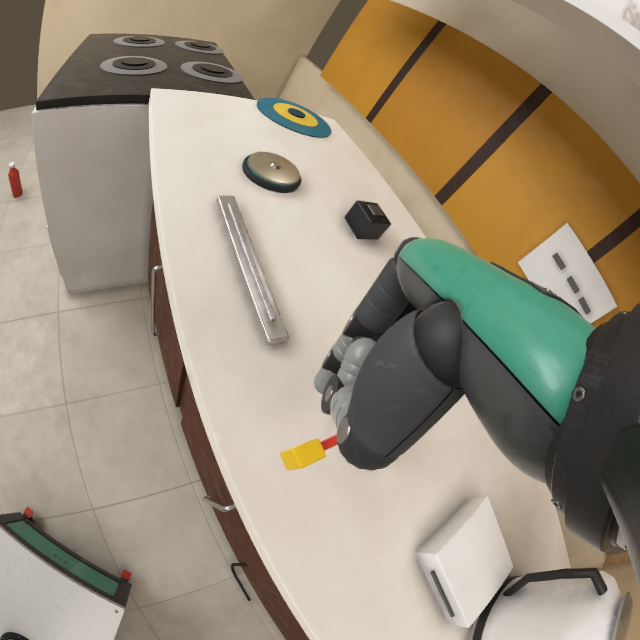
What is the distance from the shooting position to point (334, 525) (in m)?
0.289

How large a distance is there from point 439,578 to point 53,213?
127.9 centimetres

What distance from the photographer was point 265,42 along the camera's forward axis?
1.343 metres

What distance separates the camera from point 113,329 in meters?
1.062

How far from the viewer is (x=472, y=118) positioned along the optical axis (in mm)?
800

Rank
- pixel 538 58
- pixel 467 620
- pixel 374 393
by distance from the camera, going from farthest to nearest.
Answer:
pixel 538 58, pixel 467 620, pixel 374 393

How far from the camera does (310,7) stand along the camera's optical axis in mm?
1182

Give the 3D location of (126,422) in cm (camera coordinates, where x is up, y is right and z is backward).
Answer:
(-37.9, -71.6, -92.9)

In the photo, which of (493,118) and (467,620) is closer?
(467,620)

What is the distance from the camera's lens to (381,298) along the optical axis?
165 mm

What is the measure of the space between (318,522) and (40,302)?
1393 mm

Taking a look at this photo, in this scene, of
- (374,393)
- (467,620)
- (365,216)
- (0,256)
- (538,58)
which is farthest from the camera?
(0,256)

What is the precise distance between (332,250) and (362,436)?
43.6 centimetres

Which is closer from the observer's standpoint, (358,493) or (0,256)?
(358,493)

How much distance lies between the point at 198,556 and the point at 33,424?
0.776 metres

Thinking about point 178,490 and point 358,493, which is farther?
point 178,490

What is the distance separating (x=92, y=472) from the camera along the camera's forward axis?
77.3cm

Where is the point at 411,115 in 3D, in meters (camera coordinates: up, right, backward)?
(0.815, 0.364, -0.989)

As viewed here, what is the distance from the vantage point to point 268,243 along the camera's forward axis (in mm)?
454

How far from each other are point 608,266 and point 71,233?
168.2 cm

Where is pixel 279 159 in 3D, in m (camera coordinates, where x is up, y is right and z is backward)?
(0.326, -0.082, -0.558)

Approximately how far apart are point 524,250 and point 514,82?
57.7 cm

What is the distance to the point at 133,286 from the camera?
3.910 feet
